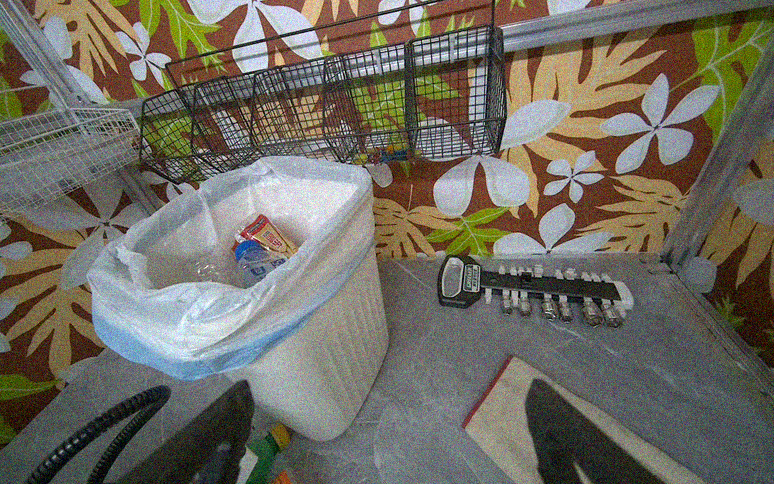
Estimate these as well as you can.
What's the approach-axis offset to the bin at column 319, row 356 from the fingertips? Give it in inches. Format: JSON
{"value_in": 5.5}
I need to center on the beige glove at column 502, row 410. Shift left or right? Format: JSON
{"value": "right"}
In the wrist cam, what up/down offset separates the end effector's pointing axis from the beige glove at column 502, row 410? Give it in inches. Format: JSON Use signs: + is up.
{"up_in": -10.5}
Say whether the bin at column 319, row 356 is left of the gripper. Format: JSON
{"value": true}
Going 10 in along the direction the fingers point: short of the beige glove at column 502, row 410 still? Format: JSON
{"value": false}
